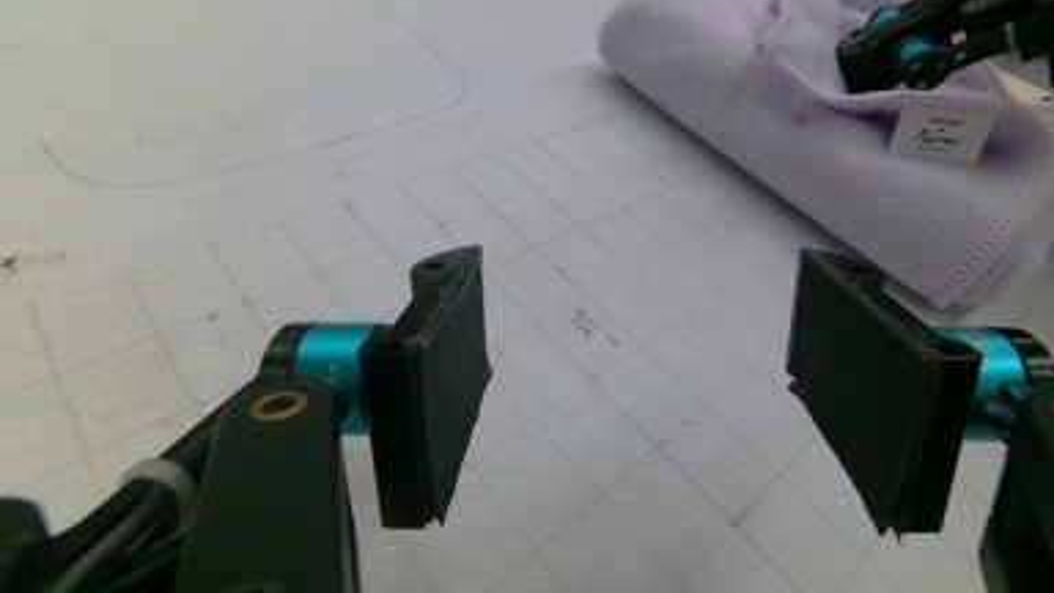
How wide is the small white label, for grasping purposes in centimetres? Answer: 1.4 centimeters
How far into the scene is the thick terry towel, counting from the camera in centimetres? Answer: 23.7 centimeters
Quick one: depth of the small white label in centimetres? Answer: 19.7 centimeters
